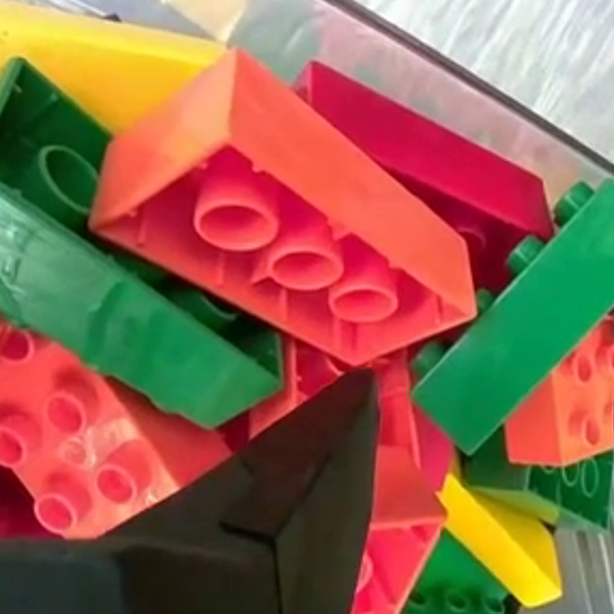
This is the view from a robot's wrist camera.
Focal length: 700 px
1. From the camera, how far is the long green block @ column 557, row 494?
0.216 m
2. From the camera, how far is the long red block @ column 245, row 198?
0.106 m
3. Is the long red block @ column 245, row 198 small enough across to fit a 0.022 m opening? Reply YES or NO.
NO
